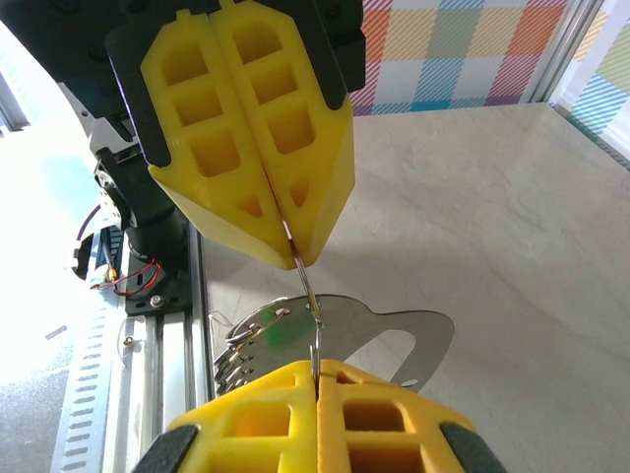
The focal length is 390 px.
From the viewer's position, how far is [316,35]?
0.306ft

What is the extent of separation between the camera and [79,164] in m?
0.58

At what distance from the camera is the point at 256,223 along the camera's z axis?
0.292 feet

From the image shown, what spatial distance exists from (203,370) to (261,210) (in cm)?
33.6

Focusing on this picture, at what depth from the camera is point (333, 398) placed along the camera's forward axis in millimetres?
72

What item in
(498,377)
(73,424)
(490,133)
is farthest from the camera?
(490,133)

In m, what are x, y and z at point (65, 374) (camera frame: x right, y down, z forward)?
(-0.237, 0.133, 0.371)

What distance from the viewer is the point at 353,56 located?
141 millimetres

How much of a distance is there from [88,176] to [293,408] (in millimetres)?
597

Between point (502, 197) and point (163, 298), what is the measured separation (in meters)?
0.50

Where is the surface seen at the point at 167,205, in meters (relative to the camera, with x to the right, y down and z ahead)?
(-0.147, -0.033, 0.397)

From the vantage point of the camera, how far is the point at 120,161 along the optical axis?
1.195 feet

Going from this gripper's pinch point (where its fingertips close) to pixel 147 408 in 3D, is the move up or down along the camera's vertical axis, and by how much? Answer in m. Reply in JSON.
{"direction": "down", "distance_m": 0.123}

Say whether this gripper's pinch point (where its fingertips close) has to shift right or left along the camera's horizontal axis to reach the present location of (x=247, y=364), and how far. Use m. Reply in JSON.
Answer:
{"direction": "left", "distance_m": 0.022}

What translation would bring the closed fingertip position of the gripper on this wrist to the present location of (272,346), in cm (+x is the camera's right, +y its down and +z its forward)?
(-1.4, 0.0, 3.2)

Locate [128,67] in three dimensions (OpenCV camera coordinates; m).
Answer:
(-0.043, -0.041, 0.092)

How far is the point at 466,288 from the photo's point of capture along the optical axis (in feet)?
1.54

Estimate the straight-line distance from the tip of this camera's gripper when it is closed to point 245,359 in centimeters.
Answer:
3.9

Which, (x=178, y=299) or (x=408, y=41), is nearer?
(x=178, y=299)

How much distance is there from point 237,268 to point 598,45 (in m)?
0.77

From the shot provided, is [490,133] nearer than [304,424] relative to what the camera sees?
No

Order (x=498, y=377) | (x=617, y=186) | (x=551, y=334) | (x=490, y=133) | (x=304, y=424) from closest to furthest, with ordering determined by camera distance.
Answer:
(x=304, y=424)
(x=498, y=377)
(x=551, y=334)
(x=617, y=186)
(x=490, y=133)

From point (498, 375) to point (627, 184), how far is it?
460 mm

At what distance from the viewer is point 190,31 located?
0.09 metres

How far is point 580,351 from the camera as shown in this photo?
0.42 m

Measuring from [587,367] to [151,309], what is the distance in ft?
1.54
